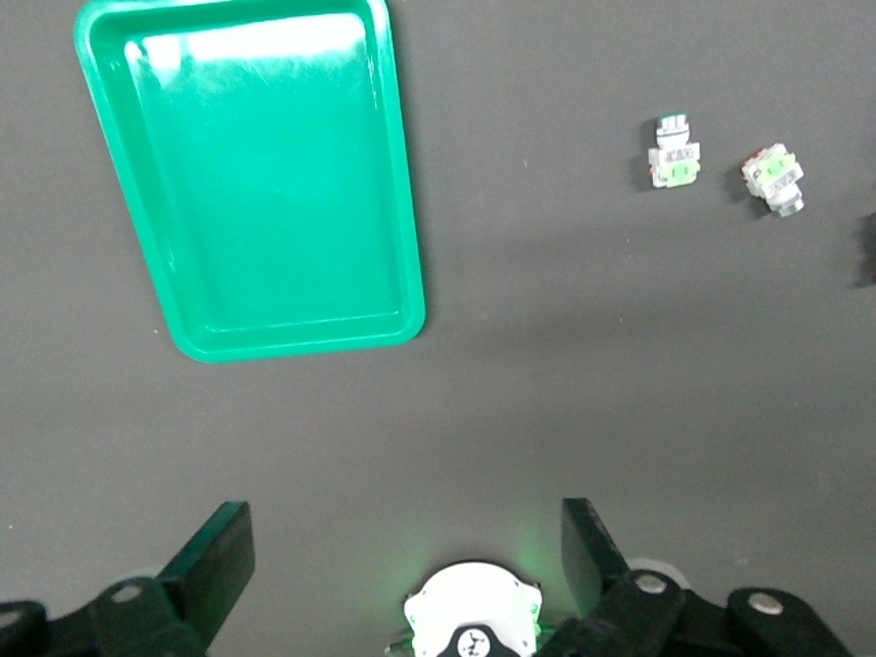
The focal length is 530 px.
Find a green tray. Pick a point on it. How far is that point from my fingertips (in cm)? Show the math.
Where the fingertips would meet: pixel (408, 534), depth ≈ 16.4 cm
Green tray: pixel (251, 112), depth ≈ 48.5 cm
Forward = object depth - fingertip depth = 48.5 - 16.4 = 32.1 cm
Right of the fingertips ≈ -16.5 cm
Down from the fingertips ≈ -26.6 cm
Straight-line distance = sqrt(forward^2 + right^2 + down^2) = sqrt(32.1^2 + (-16.5)^2 + (-26.6)^2) = 44.8 cm
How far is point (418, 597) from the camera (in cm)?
71.4
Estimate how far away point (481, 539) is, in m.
0.691
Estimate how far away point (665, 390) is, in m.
0.606
